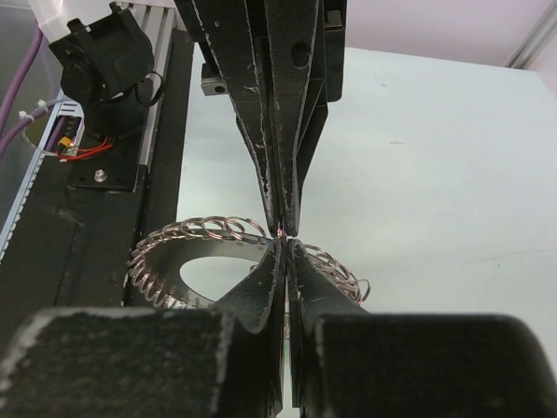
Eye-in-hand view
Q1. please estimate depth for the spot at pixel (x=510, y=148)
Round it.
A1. approx. 0.58 meters

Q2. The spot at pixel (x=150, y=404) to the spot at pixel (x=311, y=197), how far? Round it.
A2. approx. 0.44 meters

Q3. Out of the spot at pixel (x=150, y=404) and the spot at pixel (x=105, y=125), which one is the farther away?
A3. the spot at pixel (x=105, y=125)

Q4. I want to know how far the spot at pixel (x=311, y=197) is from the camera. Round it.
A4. approx. 0.47 meters

